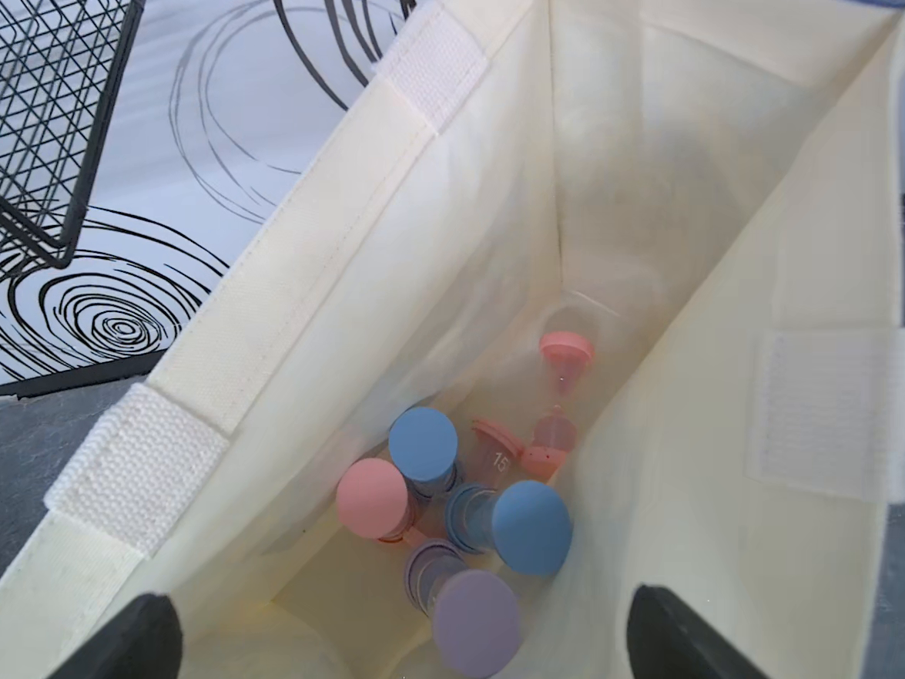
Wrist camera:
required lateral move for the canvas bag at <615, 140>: Right
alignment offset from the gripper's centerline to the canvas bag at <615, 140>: 4.0 inches to the right, 1.9 inches up
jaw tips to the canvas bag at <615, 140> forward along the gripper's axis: 7.9 inches
